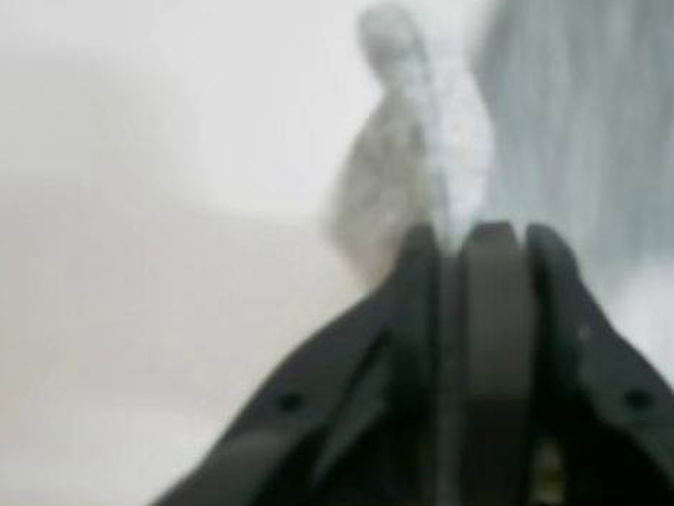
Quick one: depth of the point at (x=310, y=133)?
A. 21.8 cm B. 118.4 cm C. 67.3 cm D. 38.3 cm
A.
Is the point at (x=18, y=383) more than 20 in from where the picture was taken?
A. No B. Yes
A.
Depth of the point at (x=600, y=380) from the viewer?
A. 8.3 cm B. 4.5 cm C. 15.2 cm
A.
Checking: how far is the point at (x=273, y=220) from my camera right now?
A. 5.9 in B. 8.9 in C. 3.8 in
B.
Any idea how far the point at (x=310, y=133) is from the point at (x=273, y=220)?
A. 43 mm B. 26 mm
B.
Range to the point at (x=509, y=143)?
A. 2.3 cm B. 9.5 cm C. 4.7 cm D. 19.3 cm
D.
